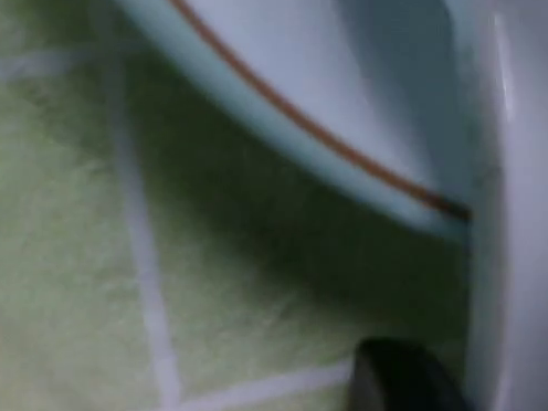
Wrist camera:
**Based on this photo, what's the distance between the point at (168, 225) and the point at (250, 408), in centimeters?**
2.8 centimeters

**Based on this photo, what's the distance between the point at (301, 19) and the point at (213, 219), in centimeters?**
3.1 centimeters

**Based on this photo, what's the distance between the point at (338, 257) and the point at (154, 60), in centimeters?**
3.5 centimeters

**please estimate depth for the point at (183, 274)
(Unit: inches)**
4.8 inches

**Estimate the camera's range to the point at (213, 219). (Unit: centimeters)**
12.1 centimeters

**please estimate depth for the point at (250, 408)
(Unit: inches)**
5.1 inches

